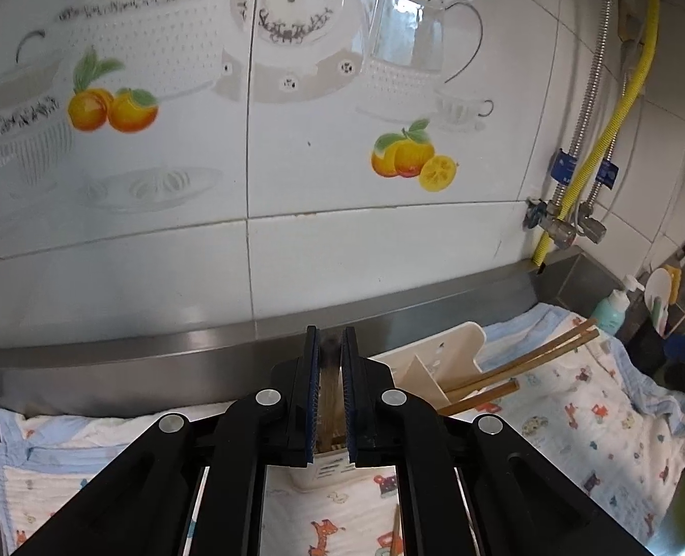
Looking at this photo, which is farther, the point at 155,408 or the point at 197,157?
the point at 155,408

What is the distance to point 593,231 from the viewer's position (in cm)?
39.1

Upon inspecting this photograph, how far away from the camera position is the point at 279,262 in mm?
270

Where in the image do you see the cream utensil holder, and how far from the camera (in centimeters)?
[450, 360], 30.7 centimeters

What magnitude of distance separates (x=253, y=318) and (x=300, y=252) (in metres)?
0.084

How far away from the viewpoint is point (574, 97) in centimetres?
28.7

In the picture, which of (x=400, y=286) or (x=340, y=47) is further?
(x=400, y=286)

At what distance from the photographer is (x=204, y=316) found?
0.272 metres

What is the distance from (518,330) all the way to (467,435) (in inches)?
19.91

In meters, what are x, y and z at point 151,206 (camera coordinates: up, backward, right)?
(0.049, -0.190, -0.137)

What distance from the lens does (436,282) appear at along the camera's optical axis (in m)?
0.384

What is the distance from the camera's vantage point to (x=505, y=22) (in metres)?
0.194

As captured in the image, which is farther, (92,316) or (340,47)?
(92,316)

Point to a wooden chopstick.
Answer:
[330,386]

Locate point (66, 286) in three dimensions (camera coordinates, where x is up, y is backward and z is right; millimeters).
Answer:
(-13, -189, -233)

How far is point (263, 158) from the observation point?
0.206m

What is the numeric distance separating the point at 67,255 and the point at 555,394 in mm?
615

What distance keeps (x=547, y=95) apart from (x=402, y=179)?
0.233 metres

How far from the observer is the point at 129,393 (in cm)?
25.3
